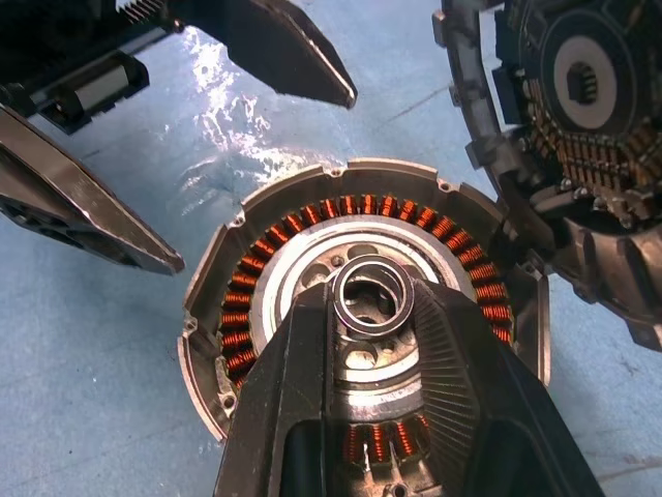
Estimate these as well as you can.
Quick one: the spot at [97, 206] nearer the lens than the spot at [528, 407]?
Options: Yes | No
No
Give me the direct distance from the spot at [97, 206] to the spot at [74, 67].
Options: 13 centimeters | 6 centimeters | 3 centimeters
6 centimeters
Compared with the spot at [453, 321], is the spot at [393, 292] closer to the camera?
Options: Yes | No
No
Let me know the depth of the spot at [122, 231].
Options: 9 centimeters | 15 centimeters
9 centimeters
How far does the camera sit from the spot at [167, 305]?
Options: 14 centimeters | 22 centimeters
14 centimeters
